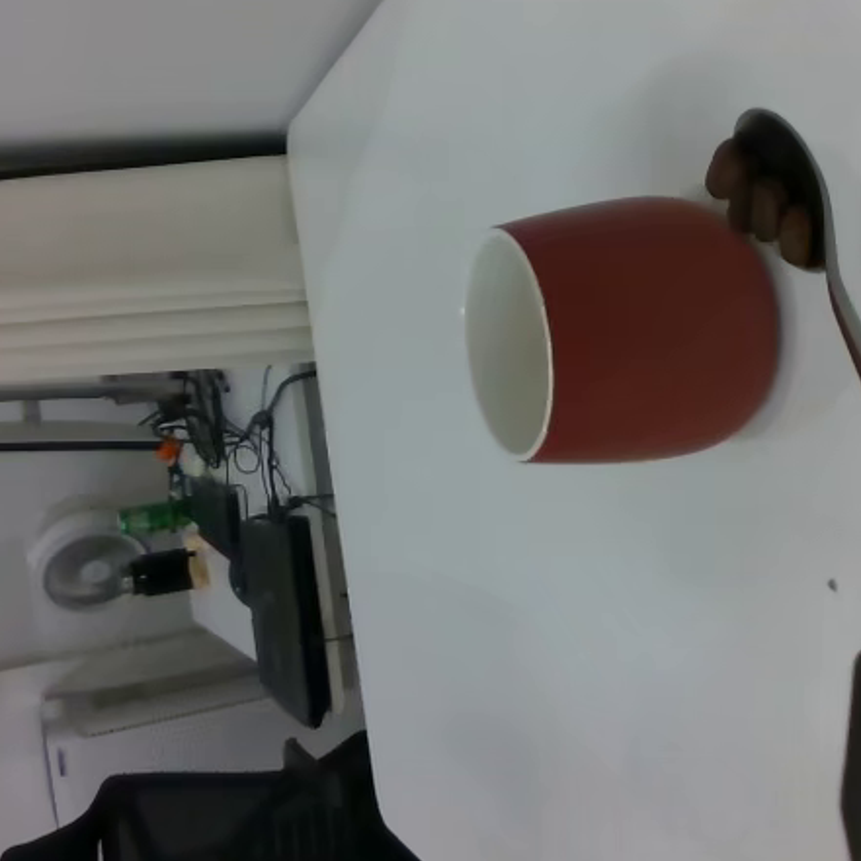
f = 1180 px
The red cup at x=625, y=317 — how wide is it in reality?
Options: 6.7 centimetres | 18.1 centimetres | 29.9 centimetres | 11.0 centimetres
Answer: 11.0 centimetres
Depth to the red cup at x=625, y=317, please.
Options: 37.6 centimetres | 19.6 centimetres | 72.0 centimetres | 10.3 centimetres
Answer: 37.6 centimetres
